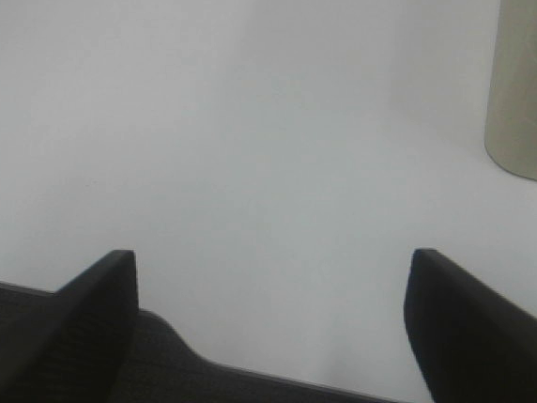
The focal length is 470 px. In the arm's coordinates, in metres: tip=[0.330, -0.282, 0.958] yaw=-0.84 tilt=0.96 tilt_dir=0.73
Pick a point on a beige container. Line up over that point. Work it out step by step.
Beige container: at (534, 65)
Where the gripper would land: below the picture
Error right in the picture ~ 0.180 m
Error up in the picture ~ 0.186 m
Picture right, in the arm's axes = (cos(yaw), sin(yaw)) = (cos(-0.84), sin(-0.84)) = (0.667, -0.745)
Picture up, in the arm's axes = (-sin(yaw), cos(yaw)) = (0.745, 0.667)
Move = error right * picture right + error up * picture up = 0.180 * (0.667, -0.745) + 0.186 * (0.745, 0.667) = (0.259, -0.010) m
Target = tip + move = (0.330, -0.282) + (0.259, -0.010) = (0.589, -0.292) m
Distance to move = sqrt(0.259**2 + (-0.010)**2) = 0.259 m
Lined up already (within 0.02 m)? 0.259 >= 0.02, so no
